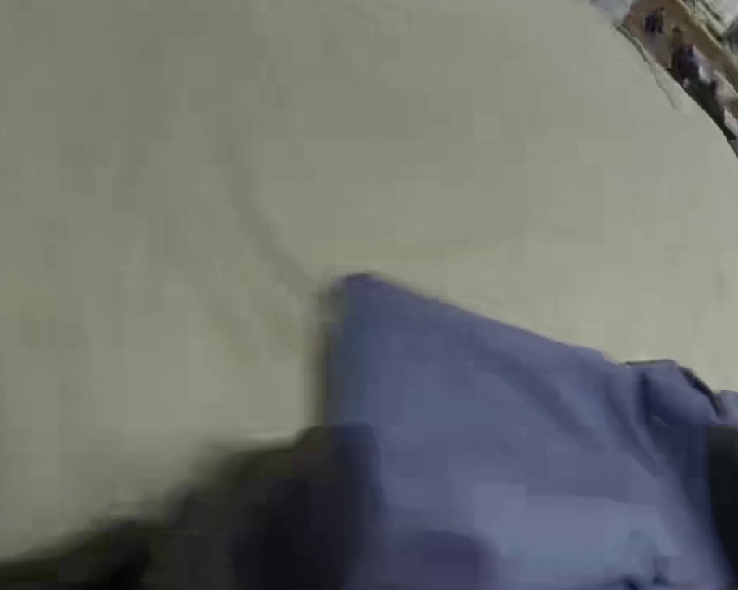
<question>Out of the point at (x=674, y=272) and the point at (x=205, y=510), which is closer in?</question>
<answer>The point at (x=205, y=510).</answer>
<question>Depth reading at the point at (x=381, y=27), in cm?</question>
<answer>32.3 cm.</answer>
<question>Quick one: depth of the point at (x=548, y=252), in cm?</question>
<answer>28.7 cm.</answer>
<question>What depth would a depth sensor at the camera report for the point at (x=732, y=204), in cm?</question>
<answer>64.3 cm.</answer>
